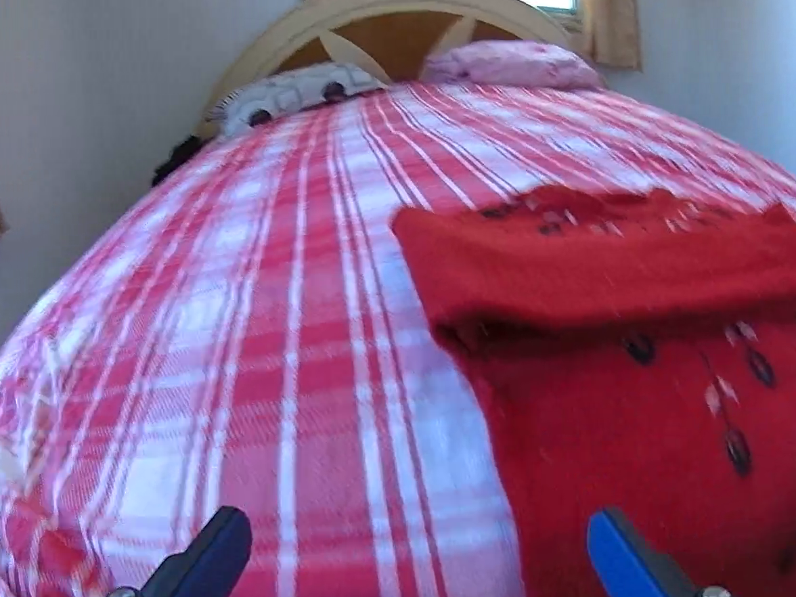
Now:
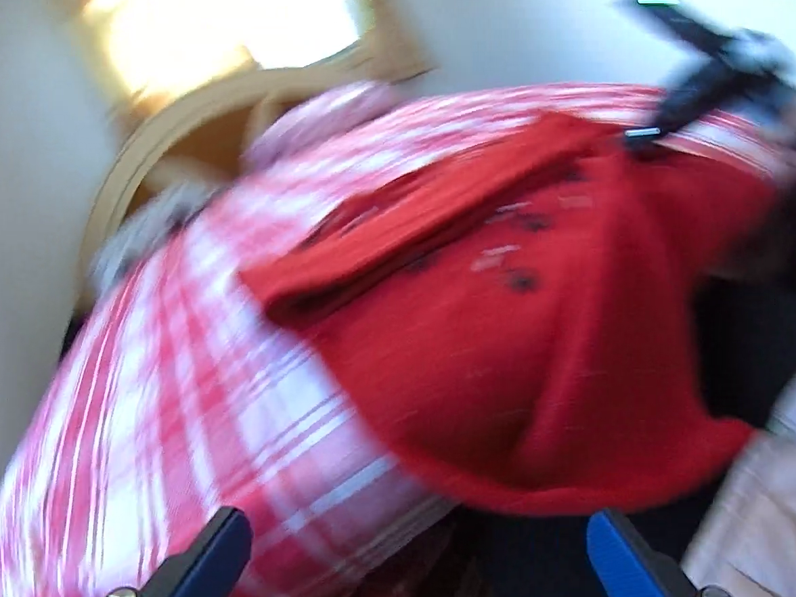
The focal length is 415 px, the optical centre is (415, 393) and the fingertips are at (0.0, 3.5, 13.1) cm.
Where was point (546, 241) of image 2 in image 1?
[769, 406]
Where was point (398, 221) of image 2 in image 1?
[618, 271]
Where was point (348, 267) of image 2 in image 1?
[560, 313]
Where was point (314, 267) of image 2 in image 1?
[517, 285]
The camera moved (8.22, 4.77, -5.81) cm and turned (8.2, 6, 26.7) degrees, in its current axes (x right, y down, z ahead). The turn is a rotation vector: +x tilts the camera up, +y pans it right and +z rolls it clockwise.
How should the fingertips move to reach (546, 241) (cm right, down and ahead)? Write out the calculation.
Match in image 1: (769, 406)
Lens distortion: too large to triangulate
Estimated depth ≈ 25.0 cm
Right of the camera ≈ 8.6 cm
Down from the camera ≈ -9.9 cm
Offset = (right, down, depth) - fingertips = (8.6, -9.9, 25.0) - (0.0, 3.5, 13.1) = (8.6, -13.4, 11.9) cm
If I closed now, would that point be between the fingertips? no
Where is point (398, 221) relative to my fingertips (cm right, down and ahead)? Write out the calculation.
Match in image 1: (618, 271)
Lens distortion: too large to triangulate
Estimated depth ≈ 32.7 cm
Right of the camera ≈ -1.4 cm
Down from the camera ≈ -14.4 cm
Offset = (right, down, depth) - fingertips = (-1.4, -14.4, 32.7) - (0.0, 3.5, 13.1) = (-1.4, -17.9, 19.6) cm
If I closed now, would that point be between the fingertips? no
